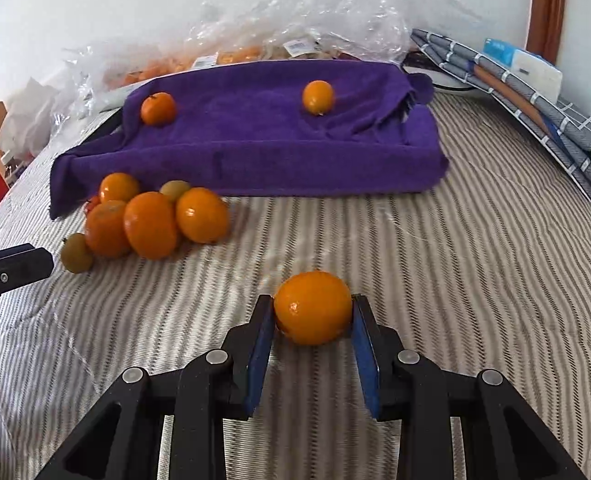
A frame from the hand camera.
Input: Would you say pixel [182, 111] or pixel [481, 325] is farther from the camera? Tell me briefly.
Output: Of the pair pixel [182, 111] and pixel [481, 325], the one farther out is pixel [182, 111].
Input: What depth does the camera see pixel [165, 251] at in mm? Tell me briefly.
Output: Pixel [165, 251] sits 153 mm from the camera.
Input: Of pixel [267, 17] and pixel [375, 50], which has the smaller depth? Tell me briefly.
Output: From the camera's viewpoint, the closer of pixel [267, 17] and pixel [375, 50] is pixel [375, 50].
